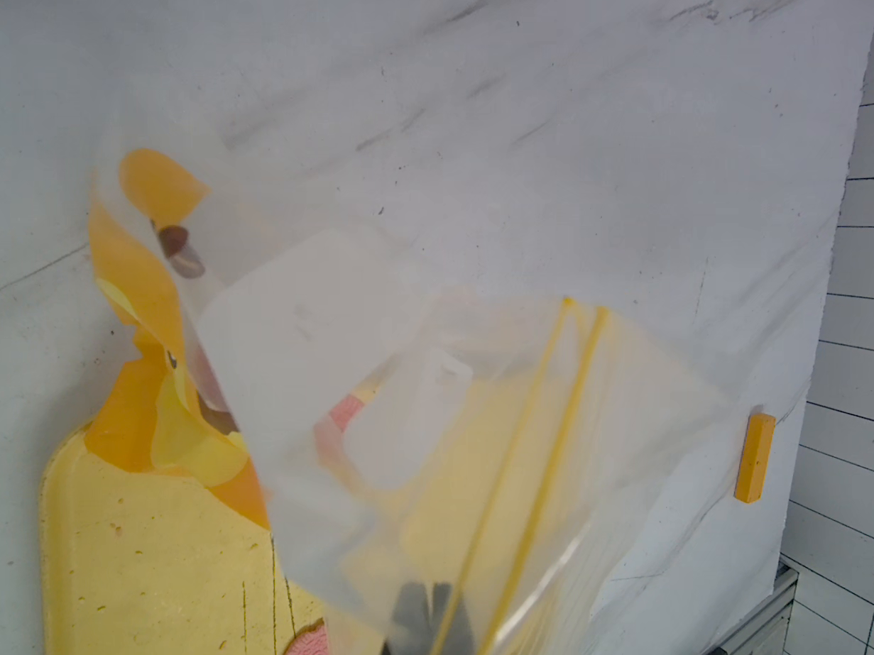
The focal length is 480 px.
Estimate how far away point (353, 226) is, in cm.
24.4
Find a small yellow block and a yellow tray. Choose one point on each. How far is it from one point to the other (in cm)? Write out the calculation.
Small yellow block: at (760, 424), depth ≈ 51.6 cm
Yellow tray: at (172, 610), depth ≈ 22.8 cm
Difference in the image plane ≈ 48.5 cm
Depth difference = 51.6 - 22.8 = 28.8 cm
Straight-line distance = √(difference in the image plane² + depth difference²) = √(48.5² + 28.8²) = 56.4 cm
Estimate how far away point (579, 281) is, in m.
0.340
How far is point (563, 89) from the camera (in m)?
0.299
